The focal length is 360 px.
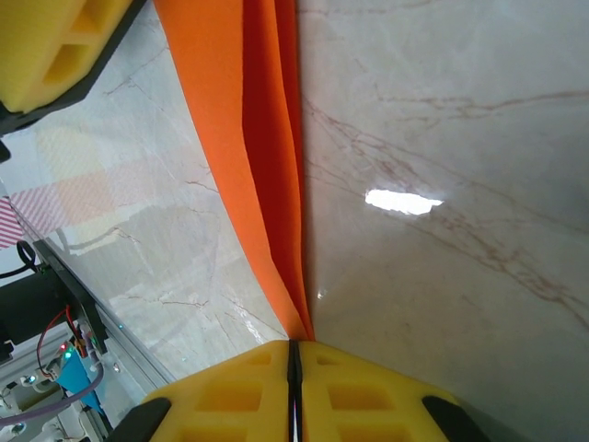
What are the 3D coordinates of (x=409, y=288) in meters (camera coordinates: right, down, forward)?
(0.020, 0.011, 0.061)

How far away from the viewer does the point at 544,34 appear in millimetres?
36

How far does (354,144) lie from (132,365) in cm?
31.6

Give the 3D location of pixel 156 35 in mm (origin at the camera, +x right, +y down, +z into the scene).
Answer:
(-32, -45, 87)

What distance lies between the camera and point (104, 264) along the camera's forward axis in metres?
0.232

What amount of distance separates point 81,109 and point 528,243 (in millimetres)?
163

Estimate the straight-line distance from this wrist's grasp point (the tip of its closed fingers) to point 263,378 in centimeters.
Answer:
2.5

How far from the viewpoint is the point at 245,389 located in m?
0.070

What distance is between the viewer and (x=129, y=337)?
10.55 inches

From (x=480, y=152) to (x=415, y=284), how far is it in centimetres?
2.4

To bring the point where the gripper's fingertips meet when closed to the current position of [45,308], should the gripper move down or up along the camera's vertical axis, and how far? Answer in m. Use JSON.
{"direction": "down", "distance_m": 0.053}

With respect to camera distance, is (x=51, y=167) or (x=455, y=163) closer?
(x=455, y=163)

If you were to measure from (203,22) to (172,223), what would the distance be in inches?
2.83

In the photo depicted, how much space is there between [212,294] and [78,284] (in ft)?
0.941

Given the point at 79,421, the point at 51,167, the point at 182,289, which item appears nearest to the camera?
the point at 182,289

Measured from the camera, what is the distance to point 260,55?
6.2cm

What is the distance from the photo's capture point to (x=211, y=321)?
0.437ft

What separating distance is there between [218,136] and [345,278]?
0.134ft

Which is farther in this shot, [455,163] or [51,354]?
[51,354]

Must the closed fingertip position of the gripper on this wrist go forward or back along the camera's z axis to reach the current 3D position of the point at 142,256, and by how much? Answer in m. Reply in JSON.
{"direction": "forward", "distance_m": 0.071}

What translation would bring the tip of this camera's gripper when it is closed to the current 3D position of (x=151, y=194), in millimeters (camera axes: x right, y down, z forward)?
(-51, -45, 36)

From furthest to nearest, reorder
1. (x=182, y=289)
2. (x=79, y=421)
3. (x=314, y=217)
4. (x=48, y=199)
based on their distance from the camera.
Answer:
(x=79, y=421) > (x=48, y=199) > (x=182, y=289) > (x=314, y=217)

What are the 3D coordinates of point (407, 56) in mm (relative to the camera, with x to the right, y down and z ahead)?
(15, -22, 47)

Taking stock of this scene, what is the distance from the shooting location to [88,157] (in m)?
0.167

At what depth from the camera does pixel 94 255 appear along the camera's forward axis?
245 mm

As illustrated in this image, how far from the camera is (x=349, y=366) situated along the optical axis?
7.4 cm

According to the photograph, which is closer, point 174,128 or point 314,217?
point 314,217
